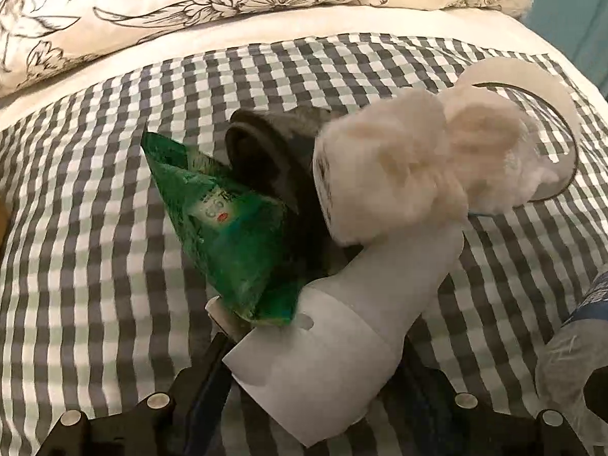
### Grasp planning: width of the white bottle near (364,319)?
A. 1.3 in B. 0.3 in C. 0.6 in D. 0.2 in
A

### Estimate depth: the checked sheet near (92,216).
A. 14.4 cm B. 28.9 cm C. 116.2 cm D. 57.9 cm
A

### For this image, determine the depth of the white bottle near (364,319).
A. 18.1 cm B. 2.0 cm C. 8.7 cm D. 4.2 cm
C

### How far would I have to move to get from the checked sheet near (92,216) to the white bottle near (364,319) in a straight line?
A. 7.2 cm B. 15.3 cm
B

